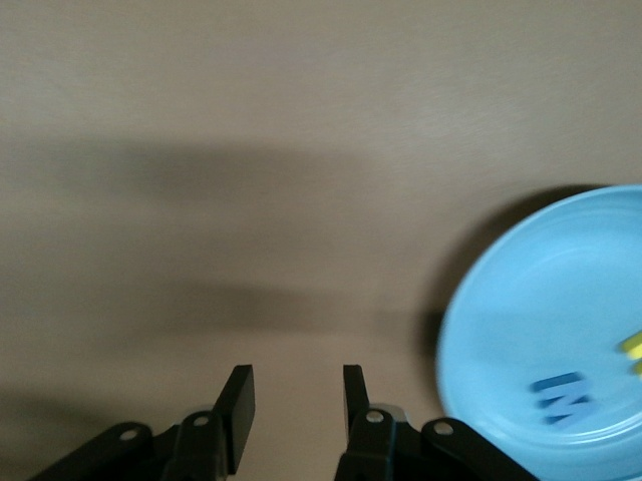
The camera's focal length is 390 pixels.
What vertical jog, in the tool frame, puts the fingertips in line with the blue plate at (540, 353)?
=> 2.3 centimetres down
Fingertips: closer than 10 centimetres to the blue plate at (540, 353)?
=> no
